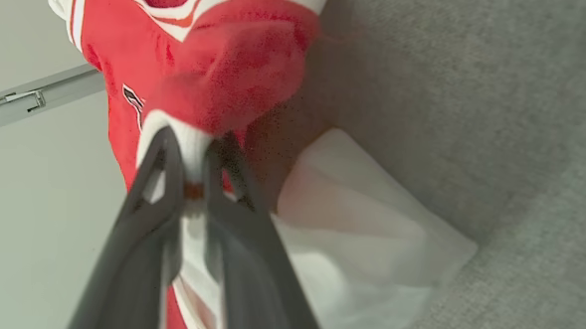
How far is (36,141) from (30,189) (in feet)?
0.391

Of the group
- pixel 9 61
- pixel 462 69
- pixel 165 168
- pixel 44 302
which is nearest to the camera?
pixel 165 168

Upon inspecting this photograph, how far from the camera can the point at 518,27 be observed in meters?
0.102

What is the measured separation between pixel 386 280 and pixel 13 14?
75.3 centimetres

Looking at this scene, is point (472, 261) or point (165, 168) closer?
point (165, 168)

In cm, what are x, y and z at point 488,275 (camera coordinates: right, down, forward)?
(5.2, 3.0, 15.6)

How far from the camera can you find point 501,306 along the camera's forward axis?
0.162 m

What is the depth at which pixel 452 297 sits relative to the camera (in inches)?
6.81

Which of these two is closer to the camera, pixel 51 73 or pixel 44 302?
pixel 51 73

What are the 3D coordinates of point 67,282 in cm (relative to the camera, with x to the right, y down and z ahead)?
(-54.7, 29.7, 116.0)

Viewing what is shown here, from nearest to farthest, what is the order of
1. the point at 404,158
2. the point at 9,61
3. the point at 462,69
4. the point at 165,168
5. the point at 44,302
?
1. the point at 165,168
2. the point at 462,69
3. the point at 404,158
4. the point at 9,61
5. the point at 44,302

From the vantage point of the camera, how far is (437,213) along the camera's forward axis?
0.486ft

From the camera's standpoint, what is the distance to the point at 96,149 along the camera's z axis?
95.4cm

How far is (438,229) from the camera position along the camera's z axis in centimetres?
14.1

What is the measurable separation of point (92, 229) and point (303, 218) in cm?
108.0

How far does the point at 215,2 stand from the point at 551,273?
10.8 cm

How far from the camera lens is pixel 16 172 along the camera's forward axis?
2.821 ft

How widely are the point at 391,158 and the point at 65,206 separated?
100.1 cm

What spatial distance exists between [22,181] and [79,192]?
139mm

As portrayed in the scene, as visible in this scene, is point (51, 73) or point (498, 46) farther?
point (51, 73)

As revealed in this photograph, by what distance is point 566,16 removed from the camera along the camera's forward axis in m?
0.096

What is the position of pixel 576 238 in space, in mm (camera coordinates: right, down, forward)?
(63, 16, 130)

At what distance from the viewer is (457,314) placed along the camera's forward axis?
177mm
